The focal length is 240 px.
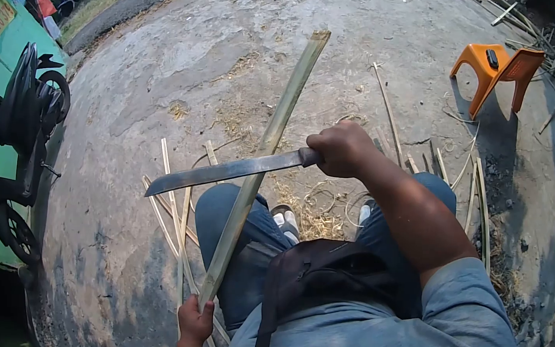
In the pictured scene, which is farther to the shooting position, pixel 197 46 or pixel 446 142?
pixel 197 46

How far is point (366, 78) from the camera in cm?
95.7

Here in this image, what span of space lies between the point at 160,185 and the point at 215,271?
19.7 cm

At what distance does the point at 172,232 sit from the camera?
34.42 inches

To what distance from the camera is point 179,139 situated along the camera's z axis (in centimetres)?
101.3

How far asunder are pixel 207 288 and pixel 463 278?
1.502ft

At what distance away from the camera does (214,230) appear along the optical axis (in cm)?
45.1

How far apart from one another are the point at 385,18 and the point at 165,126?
52.56 inches

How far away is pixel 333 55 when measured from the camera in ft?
3.39

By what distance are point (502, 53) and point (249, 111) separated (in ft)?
4.13

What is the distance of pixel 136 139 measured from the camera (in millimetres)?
1058

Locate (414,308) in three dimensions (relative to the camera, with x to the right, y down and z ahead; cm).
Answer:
(23.1, 24.2, 32.0)

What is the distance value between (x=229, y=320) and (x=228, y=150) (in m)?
0.65

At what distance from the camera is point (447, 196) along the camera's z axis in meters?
0.39

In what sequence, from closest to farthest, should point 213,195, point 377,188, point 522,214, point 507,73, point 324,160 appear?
point 377,188
point 324,160
point 213,195
point 507,73
point 522,214

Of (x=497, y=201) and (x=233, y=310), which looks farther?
(x=497, y=201)

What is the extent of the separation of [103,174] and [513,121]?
211.0 centimetres

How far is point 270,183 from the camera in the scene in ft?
2.93

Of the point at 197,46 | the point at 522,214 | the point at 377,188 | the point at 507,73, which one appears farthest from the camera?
the point at 197,46

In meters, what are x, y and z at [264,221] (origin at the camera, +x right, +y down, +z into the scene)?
(-0.027, 0.099, 0.488)

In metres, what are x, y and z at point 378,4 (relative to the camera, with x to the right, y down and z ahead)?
(0.604, -1.042, 1.110)

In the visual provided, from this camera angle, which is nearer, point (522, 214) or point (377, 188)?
point (377, 188)

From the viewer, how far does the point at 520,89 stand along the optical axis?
2.009 ft
